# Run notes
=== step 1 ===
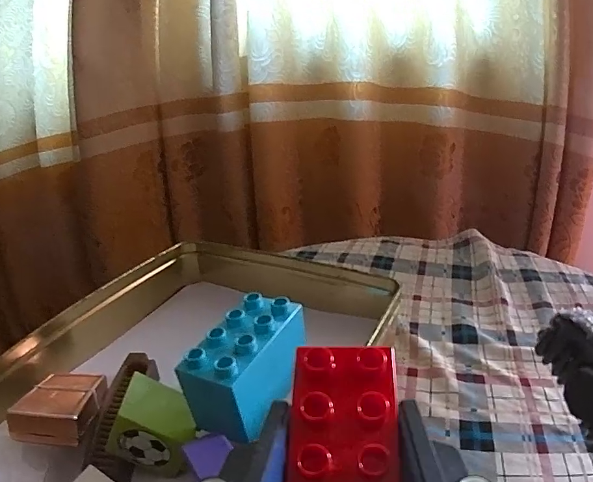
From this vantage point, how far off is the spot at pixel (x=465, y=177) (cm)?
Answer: about 67.8 cm
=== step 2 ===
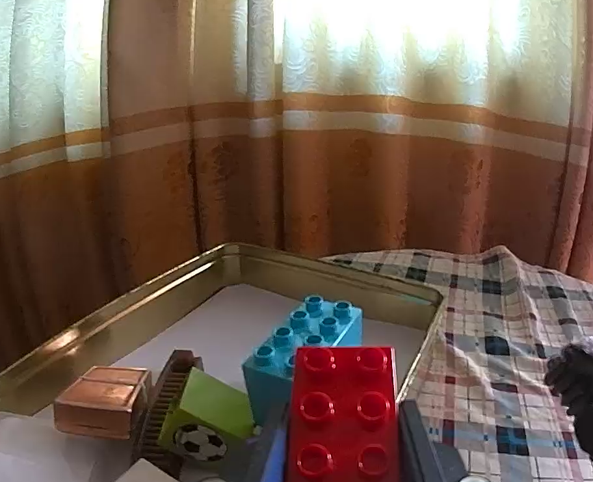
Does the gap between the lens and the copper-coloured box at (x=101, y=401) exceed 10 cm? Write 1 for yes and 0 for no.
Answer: 1
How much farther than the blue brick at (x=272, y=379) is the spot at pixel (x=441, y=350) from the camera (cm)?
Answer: about 13.0 cm
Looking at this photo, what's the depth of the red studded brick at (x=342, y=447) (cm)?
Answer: about 9.3 cm
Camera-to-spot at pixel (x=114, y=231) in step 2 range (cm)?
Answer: about 70.5 cm
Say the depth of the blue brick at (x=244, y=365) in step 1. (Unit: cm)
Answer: about 15.2 cm
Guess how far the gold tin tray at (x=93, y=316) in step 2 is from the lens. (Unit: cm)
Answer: about 23.4 cm
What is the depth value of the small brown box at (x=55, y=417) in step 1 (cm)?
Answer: about 15.1 cm
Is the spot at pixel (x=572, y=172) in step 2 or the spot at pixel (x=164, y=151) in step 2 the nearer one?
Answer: the spot at pixel (x=572, y=172) in step 2
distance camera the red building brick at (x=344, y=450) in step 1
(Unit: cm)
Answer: about 9.3 cm
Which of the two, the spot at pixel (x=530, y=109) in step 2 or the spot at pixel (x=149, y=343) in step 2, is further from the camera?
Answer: the spot at pixel (x=530, y=109) in step 2
